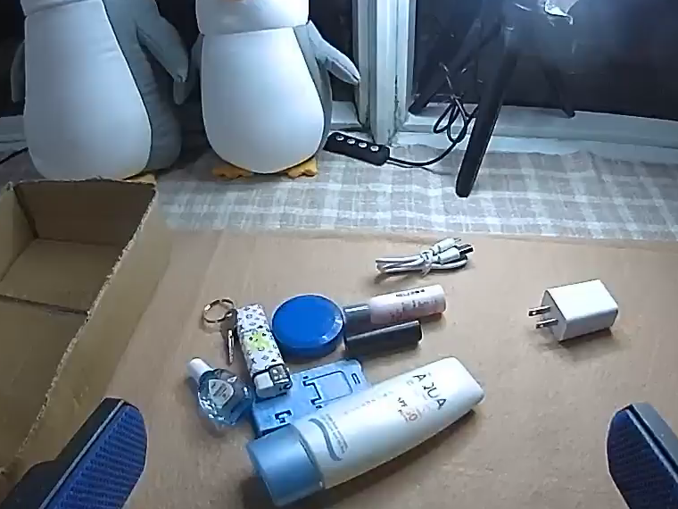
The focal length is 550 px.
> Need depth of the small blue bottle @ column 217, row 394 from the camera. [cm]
32.3cm
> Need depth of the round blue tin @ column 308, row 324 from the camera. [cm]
37.3cm
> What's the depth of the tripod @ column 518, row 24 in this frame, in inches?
17.8in
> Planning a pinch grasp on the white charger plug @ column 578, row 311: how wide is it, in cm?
3.9cm
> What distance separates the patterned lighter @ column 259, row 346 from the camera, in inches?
14.0in
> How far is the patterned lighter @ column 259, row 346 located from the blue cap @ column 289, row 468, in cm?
10.0cm
